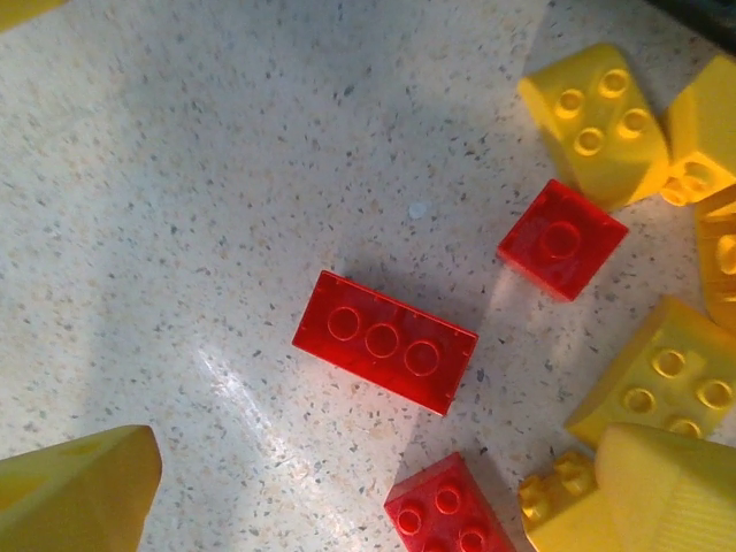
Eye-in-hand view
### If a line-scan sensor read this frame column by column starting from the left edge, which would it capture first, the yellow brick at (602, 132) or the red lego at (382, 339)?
the red lego

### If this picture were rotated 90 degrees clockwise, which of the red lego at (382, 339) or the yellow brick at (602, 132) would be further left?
the red lego

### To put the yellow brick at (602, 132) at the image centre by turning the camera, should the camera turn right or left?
right

